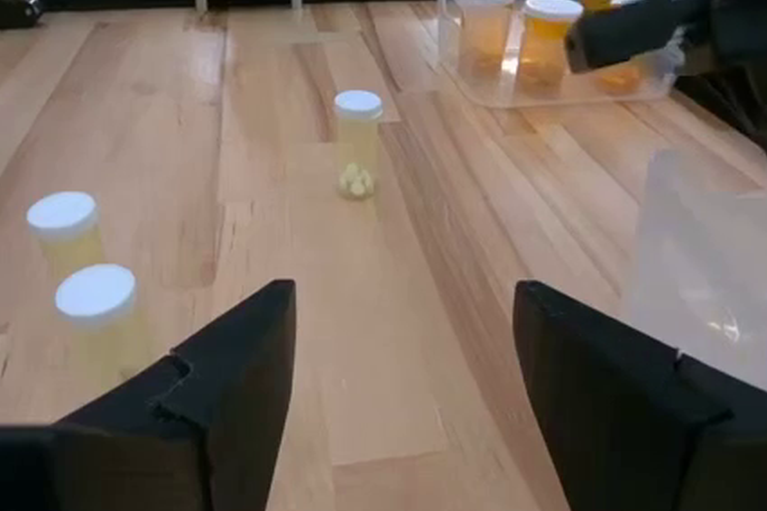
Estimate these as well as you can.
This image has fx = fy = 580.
**Question:** Is the breadth of the white cap near (98, 289) smaller than 1.1 cm?
**Answer:** no

**Question:** How far away does the white cap near (98, 289) sit from the point where this was shot? Roughly is fine.
**Answer:** ~20 cm

